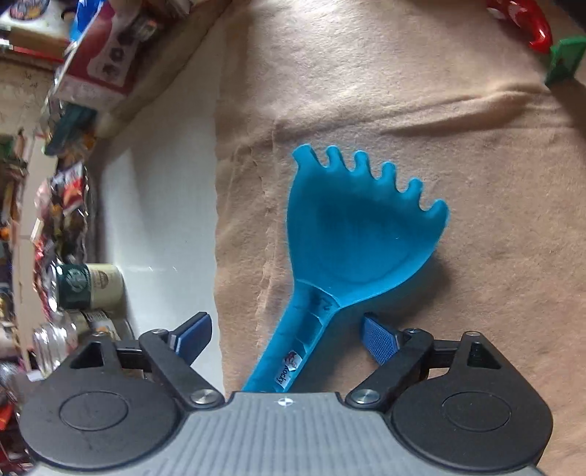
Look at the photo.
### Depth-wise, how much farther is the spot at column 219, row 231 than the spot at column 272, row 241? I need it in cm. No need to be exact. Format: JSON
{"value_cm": 3}

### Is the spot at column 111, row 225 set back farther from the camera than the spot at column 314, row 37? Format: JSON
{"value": true}

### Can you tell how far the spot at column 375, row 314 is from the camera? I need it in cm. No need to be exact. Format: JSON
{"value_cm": 14}

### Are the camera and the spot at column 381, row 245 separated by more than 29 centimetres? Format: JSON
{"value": false}

